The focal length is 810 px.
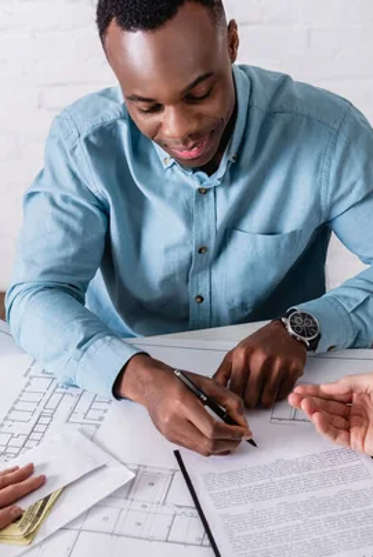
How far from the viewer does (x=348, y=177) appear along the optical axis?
1.40 metres

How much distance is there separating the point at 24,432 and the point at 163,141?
48 cm

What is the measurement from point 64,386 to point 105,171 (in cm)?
39

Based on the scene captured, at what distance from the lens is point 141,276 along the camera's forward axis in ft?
4.90

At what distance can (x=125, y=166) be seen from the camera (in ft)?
4.65

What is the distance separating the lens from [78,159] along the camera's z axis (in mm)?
1385

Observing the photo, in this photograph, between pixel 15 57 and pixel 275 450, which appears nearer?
pixel 275 450

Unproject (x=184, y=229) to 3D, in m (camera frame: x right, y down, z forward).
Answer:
(0.00, -0.09, 1.42)

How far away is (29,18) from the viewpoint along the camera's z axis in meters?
2.53

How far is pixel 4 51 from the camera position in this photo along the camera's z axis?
2589mm

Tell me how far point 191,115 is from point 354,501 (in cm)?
59

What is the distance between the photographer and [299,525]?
0.88 m

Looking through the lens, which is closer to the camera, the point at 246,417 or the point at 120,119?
the point at 246,417

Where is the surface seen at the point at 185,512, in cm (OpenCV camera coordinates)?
(0, 27, 92)

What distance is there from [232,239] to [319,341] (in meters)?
0.29

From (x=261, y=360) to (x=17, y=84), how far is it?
5.87 feet

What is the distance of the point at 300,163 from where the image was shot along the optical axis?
4.63 feet

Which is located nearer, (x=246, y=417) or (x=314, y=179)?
(x=246, y=417)

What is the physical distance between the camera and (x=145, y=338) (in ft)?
4.31

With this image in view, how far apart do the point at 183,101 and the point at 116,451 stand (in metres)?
0.51

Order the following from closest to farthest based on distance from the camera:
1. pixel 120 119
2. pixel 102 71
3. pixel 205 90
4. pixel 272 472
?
pixel 272 472
pixel 205 90
pixel 120 119
pixel 102 71

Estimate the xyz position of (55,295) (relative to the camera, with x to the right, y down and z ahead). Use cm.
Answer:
(-22, 3, 133)

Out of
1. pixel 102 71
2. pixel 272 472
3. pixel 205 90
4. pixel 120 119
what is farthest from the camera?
pixel 102 71
